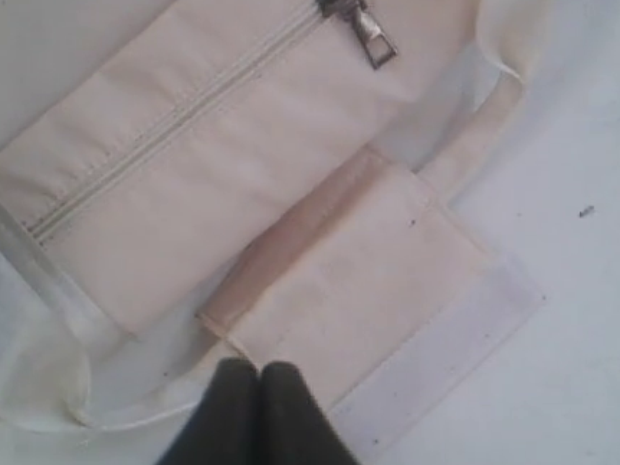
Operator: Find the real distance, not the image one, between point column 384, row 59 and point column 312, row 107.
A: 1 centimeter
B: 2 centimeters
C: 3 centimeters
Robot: C
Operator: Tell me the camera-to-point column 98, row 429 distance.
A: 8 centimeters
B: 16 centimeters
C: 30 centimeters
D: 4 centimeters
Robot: C
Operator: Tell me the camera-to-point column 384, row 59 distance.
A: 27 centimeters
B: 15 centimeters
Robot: A
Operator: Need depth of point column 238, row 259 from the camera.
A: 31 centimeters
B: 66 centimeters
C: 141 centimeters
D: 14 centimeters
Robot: A
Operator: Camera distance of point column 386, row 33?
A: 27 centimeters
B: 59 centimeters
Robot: A
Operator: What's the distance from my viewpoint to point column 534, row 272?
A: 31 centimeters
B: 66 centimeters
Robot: A
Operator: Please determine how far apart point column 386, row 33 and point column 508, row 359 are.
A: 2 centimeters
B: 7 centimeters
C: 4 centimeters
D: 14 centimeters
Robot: D
